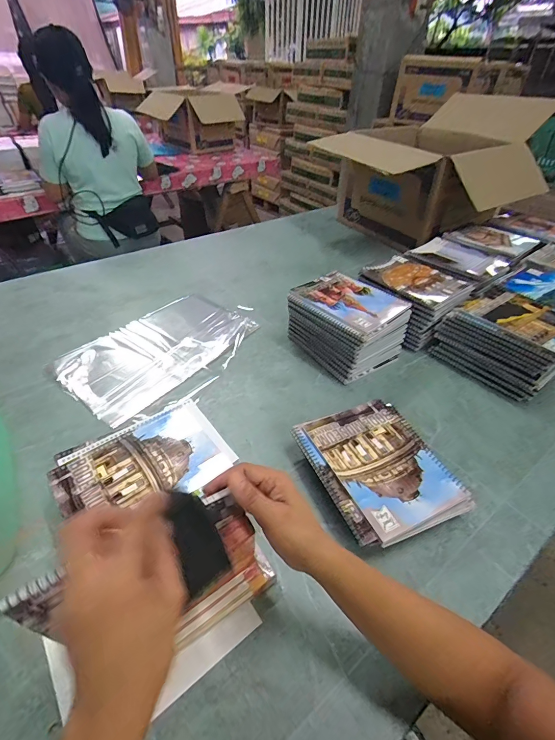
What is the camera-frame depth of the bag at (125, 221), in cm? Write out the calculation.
Opposite edges: (91, 218), (149, 197)
Actual span across the line of sight: about 27.4 cm
Span in the image = sqrt((149 - 91)^2 + (218 - 197)^2) = 62 px
Focal length: about 360 px
Distance = focal length * actual span / span in the image = 360 * 27.4 / 62 = 159.1 cm
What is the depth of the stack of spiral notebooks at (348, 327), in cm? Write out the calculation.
Opposite edges: (288, 314), (411, 314)
Actual span across the line of sight: about 25.5 cm
Span in the image = 411 - 288 = 123 px
Distance = focal length * actual span / span in the image = 360 * 25.5 / 123 = 74.6 cm
